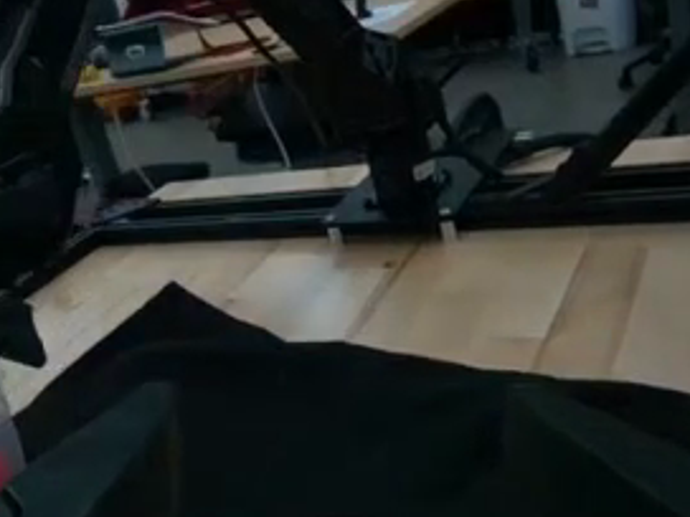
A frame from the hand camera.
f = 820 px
- Estimate the camera's range to point (513,305). [mm] A rough figure will do.
- 585 mm
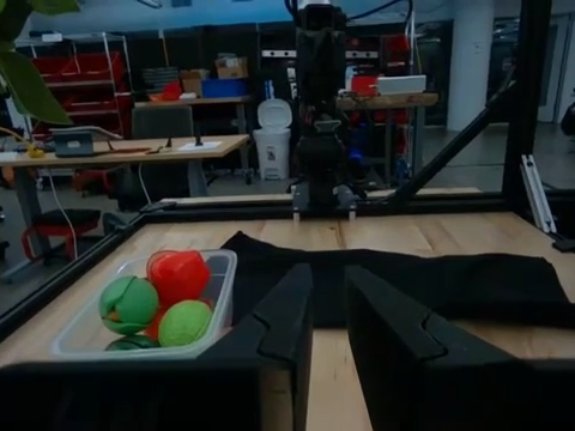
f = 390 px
- Estimate the camera's range to point (430,248). [mm] A rough figure will do.
- 611 mm
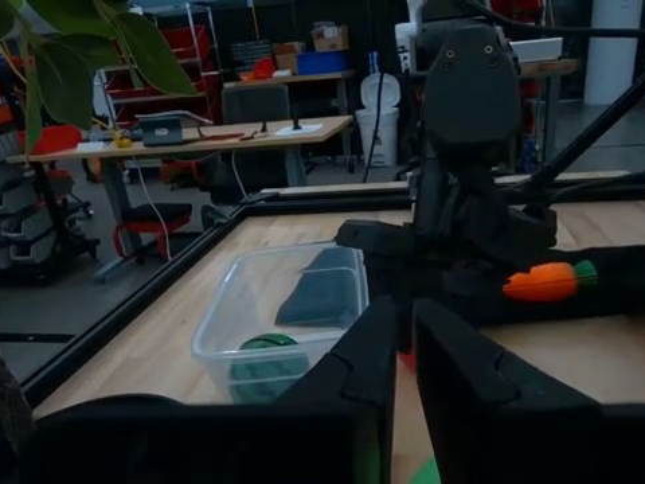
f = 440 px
- Estimate the camera's range to point (434,129). [mm] A rough figure will do.
- 272 mm
